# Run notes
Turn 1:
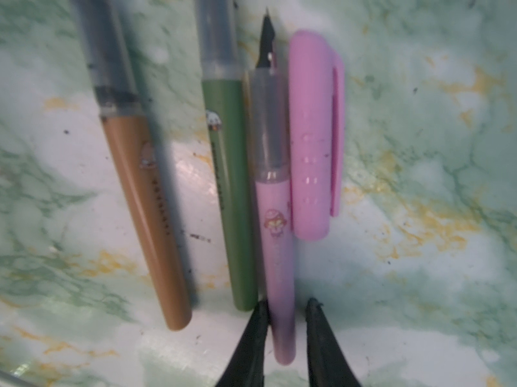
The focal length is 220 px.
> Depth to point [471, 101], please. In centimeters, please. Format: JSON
{"result_cm": 6.2}
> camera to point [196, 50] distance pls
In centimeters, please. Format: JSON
{"result_cm": 6.9}
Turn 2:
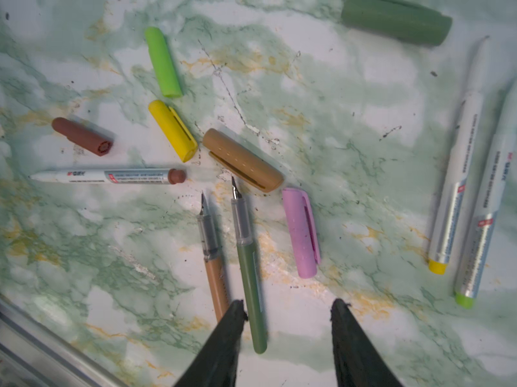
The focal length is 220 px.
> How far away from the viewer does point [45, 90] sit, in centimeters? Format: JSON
{"result_cm": 18.6}
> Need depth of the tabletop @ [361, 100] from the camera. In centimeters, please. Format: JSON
{"result_cm": 12.7}
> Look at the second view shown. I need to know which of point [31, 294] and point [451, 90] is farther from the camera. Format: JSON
{"result": "point [31, 294]"}
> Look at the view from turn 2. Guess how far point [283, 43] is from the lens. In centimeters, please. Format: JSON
{"result_cm": 13.4}
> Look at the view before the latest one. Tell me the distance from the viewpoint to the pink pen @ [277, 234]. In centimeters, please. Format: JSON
{"result_cm": 7.4}
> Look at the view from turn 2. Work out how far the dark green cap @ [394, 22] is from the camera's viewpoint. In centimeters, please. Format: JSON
{"result_cm": 10.8}
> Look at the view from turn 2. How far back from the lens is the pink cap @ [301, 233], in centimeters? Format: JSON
{"result_cm": 13.8}
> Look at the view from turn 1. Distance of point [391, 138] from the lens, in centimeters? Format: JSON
{"result_cm": 6.9}
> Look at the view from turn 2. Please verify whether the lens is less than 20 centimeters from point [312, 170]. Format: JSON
{"result": true}
